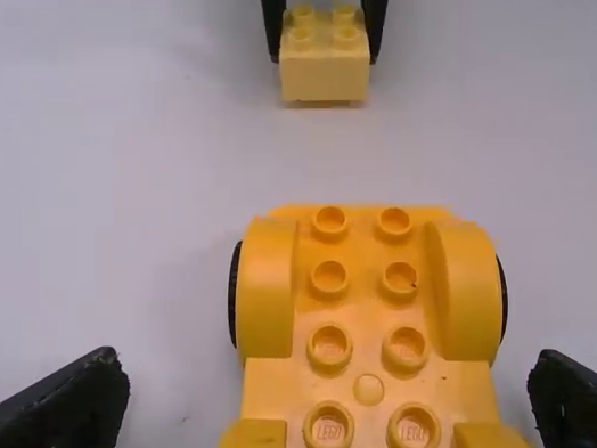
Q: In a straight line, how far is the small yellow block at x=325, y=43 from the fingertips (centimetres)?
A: 11.7
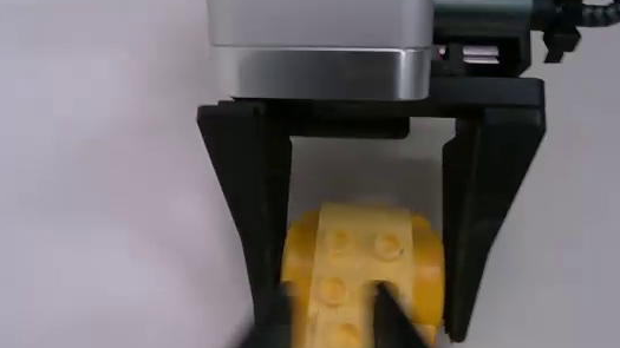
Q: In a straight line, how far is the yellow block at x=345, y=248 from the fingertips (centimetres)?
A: 5.8
